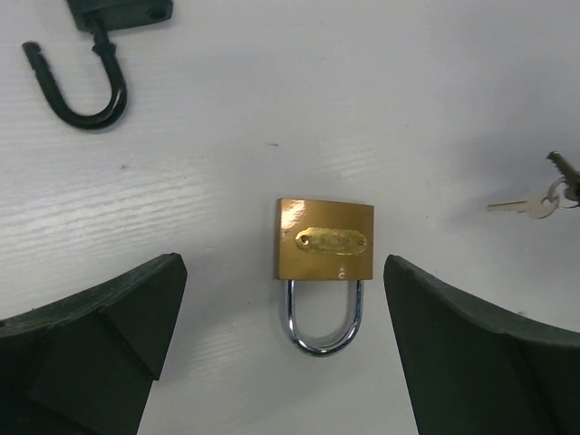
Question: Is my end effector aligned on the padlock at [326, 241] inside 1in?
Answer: no

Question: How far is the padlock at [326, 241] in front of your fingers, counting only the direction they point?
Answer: 1.9in

